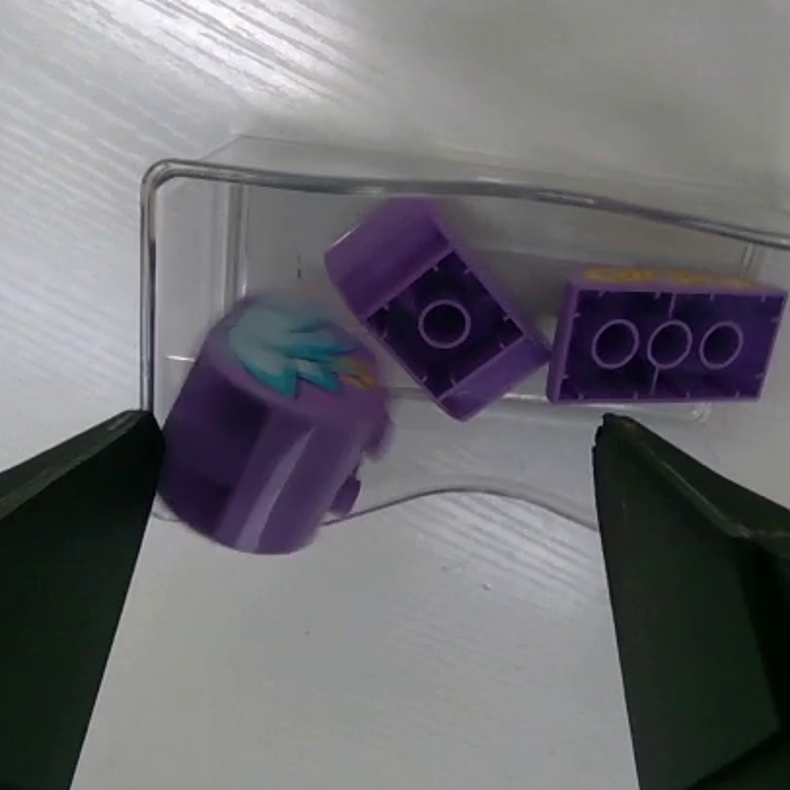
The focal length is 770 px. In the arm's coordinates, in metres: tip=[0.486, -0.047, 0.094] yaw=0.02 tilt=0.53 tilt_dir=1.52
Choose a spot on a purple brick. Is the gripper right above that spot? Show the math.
Purple brick: at (401, 271)
Going straight down, the gripper lands at: (359, 433)
Gap right in the picture ≈ 0.010 m
Gap up in the picture ≈ 0.021 m
Picture right, in the arm's axes = (cos(yaw), sin(yaw)) = (cos(0.02), sin(0.02)) = (1.000, 0.020)
Picture up, in the arm's axes = (-sin(yaw), cos(yaw)) = (-0.020, 1.000)
Move = gap right × picture right + gap up × picture up = 0.010 × (1.000, 0.020) + 0.021 × (-0.020, 1.000) = (0.010, 0.021) m
Goal = tip + move = (0.486, -0.047) + (0.010, 0.021) = (0.496, -0.026) m
Distance to move = √(0.010² + 0.021²) = 0.023 m
Lined up (within 0.02 m)? 0.023 ≥ 0.02, so no
